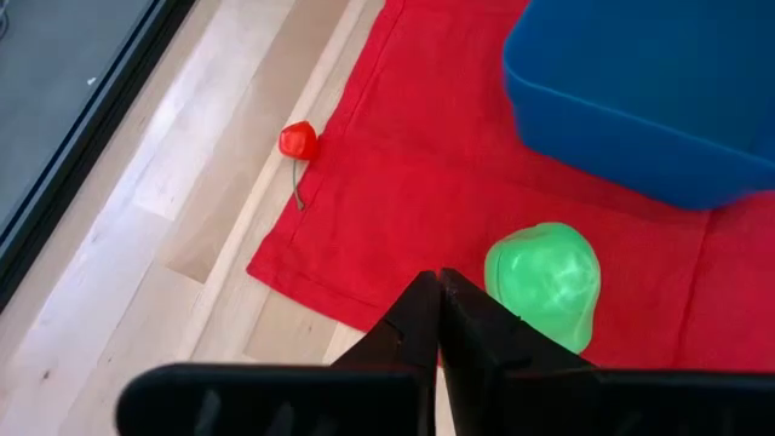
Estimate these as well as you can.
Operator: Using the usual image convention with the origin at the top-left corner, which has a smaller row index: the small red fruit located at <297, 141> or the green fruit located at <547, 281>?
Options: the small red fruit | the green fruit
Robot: the small red fruit
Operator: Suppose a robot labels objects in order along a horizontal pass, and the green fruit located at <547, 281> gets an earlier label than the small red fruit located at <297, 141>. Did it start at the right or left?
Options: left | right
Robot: right
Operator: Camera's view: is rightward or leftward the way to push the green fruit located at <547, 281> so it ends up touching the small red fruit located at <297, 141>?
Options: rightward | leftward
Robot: leftward
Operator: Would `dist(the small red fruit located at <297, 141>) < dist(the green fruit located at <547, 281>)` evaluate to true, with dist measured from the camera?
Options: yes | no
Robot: no
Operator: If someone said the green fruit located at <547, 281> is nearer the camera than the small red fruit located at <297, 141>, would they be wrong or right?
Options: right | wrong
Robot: right
